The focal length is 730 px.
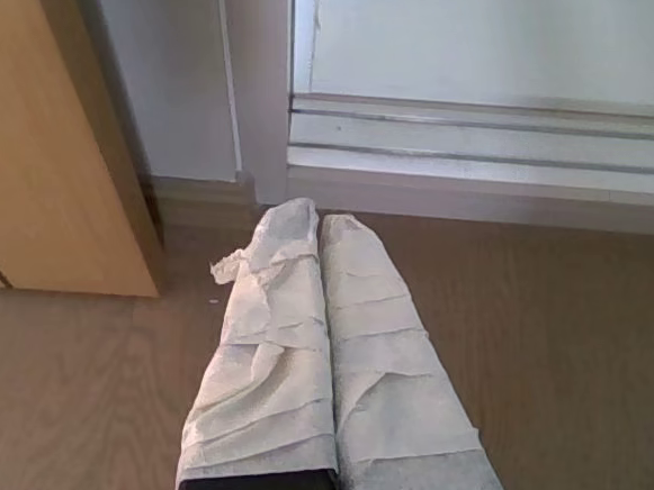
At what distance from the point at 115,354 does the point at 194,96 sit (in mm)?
257

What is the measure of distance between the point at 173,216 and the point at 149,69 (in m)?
0.212

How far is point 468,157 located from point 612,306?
20.4 centimetres

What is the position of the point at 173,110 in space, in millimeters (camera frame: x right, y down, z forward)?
(-128, -111, 600)

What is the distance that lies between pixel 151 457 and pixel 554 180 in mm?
459

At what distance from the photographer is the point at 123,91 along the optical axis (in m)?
0.574

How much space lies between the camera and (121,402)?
657 mm

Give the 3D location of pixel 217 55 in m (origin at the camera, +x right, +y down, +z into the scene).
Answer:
(-0.083, -0.141, 0.546)

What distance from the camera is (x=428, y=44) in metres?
0.791

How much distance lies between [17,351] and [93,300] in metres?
0.086

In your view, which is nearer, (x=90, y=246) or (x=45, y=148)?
(x=45, y=148)

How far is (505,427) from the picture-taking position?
27.34 inches

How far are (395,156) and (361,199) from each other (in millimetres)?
57

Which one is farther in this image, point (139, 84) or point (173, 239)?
point (173, 239)

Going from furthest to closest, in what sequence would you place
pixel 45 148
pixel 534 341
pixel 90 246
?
pixel 534 341
pixel 90 246
pixel 45 148

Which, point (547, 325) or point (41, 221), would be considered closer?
point (41, 221)

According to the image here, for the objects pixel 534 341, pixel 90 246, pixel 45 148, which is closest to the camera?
pixel 45 148

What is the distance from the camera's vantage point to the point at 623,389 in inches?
28.41

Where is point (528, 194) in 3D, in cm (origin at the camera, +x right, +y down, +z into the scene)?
(19.3, -4.9, 75.1)

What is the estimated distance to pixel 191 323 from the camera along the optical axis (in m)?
0.697

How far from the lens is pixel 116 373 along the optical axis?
66.8cm

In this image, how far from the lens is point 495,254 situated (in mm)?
773

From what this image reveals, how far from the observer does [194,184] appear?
702 mm
